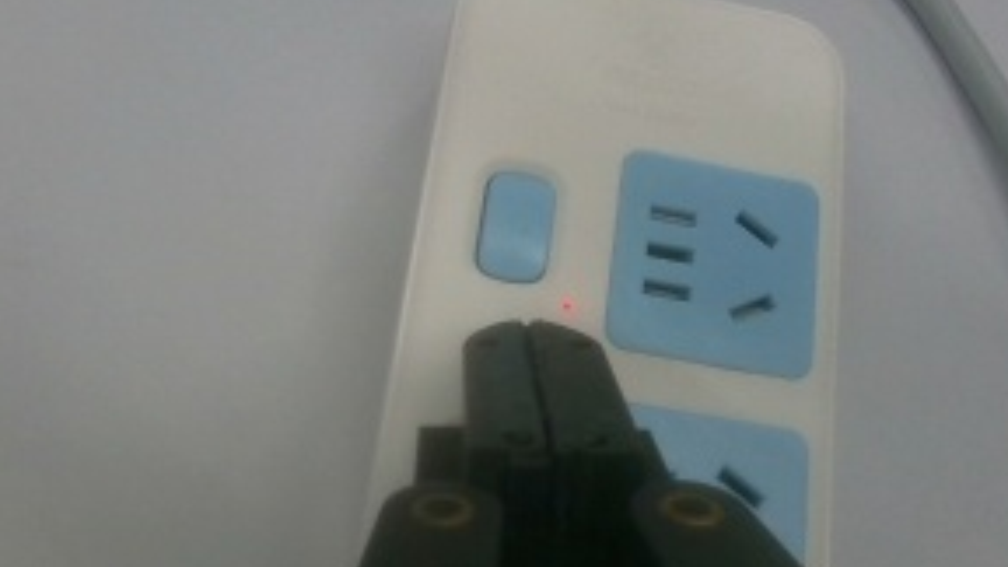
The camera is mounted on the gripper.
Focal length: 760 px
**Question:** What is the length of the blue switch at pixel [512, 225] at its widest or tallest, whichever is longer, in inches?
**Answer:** Around 0.7 in, longest side.

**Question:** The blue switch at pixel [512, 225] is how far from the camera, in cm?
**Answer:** Roughly 12.3 cm from the viewpoint.

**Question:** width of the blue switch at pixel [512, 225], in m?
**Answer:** It measures about 0.011 m.

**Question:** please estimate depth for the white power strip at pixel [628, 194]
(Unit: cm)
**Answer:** 12.6 cm.

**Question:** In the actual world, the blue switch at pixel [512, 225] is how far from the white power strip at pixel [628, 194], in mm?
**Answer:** Best guess: 20 mm.

